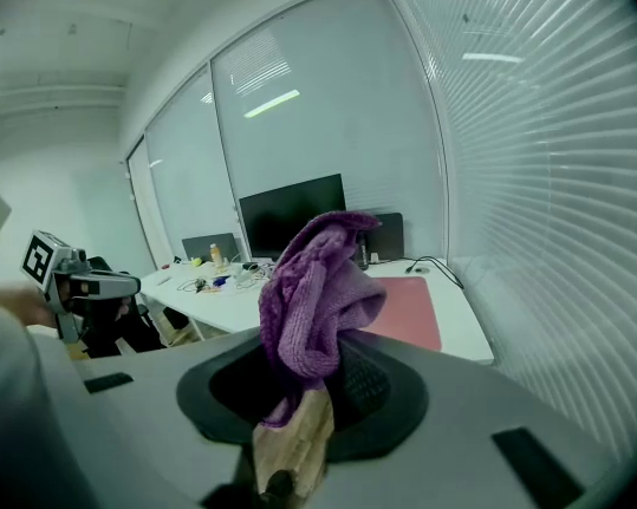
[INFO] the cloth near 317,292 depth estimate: 8.9 cm
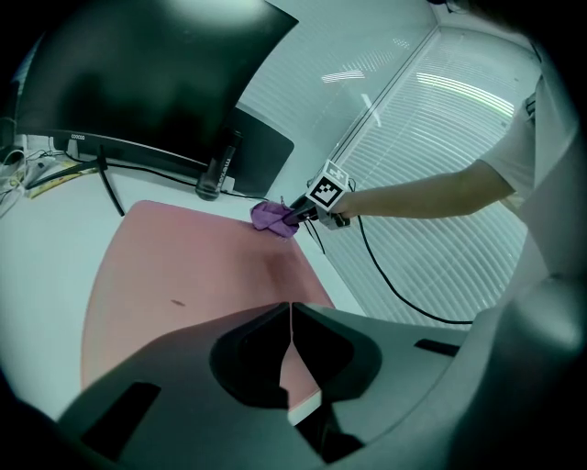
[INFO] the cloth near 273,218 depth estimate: 39.2 cm
